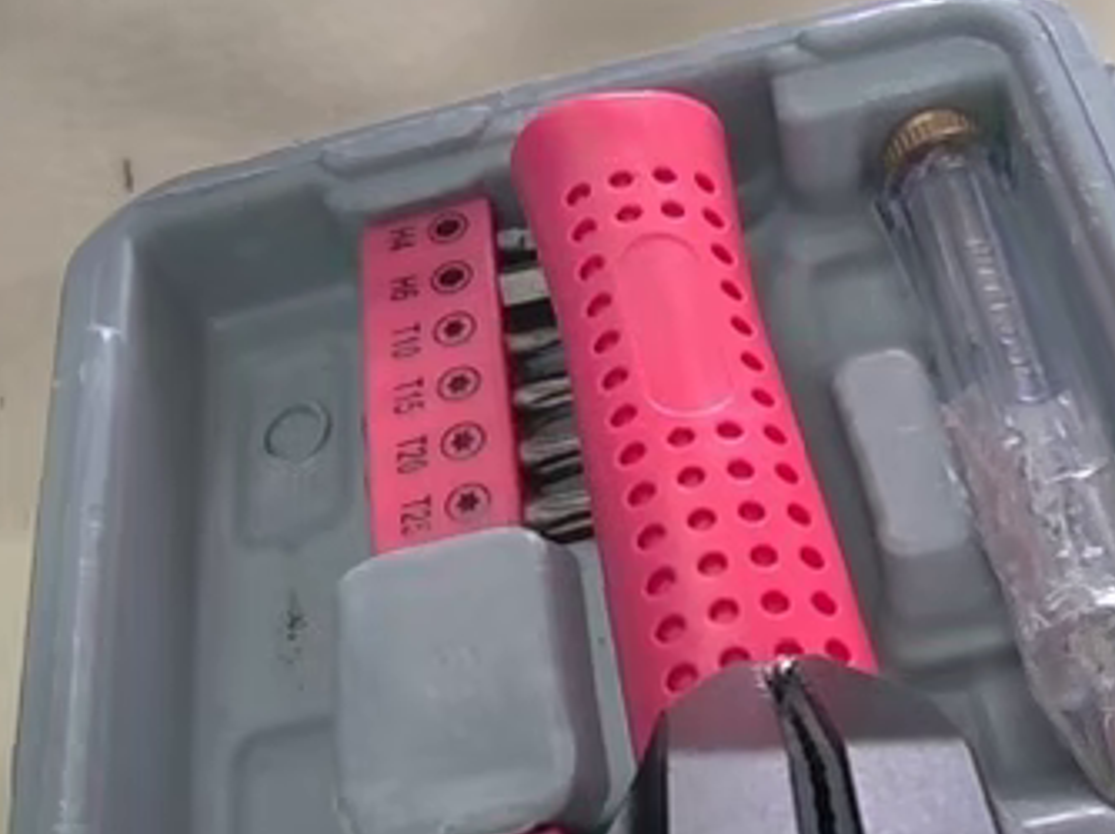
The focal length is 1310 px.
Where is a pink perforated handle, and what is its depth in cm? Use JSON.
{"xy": [679, 388], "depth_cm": 12.4}
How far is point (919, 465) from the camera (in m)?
0.135
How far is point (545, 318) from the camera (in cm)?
15.0
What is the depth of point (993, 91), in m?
0.149
